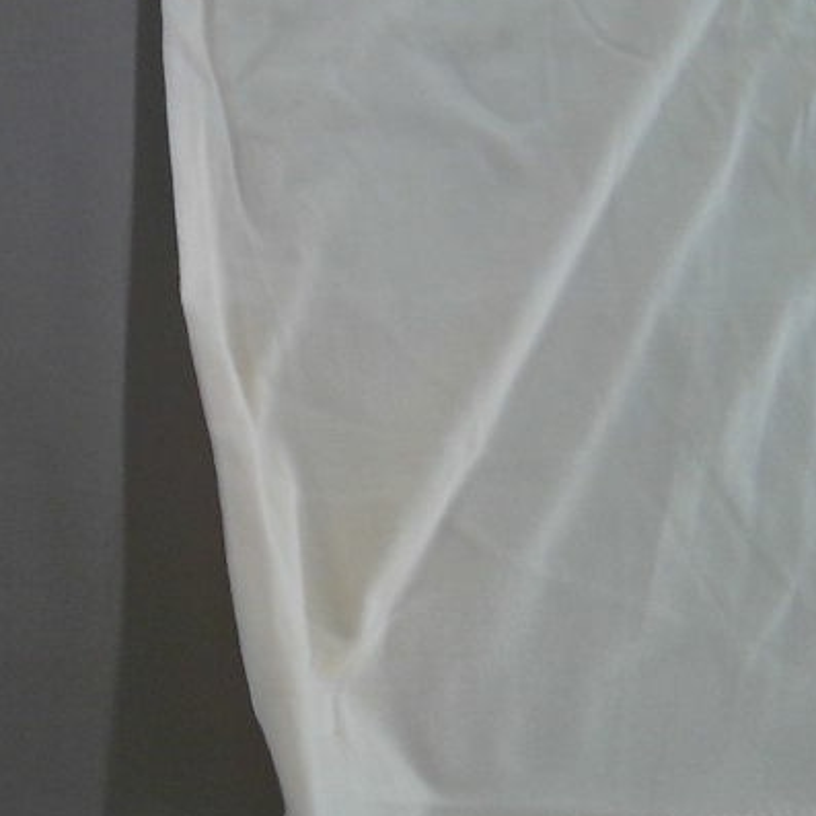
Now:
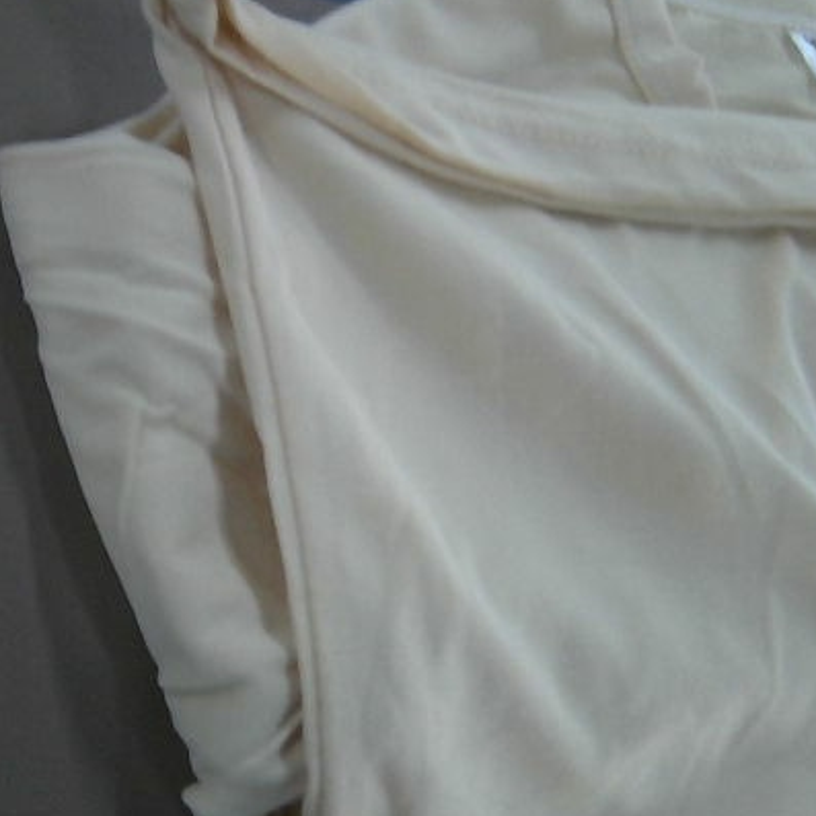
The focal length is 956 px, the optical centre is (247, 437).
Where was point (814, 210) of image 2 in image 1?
out of view
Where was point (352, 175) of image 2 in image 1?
out of view
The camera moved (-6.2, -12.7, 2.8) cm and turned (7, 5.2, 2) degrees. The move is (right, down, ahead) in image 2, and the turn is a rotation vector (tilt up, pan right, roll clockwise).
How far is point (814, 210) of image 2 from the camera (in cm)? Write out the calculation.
In image 1: out of view, so can't triangulate
Estimated depth ≈ 25.7 cm
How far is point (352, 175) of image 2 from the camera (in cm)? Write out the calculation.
In image 1: out of view, so can't triangulate
Estimated depth ≈ 20.8 cm
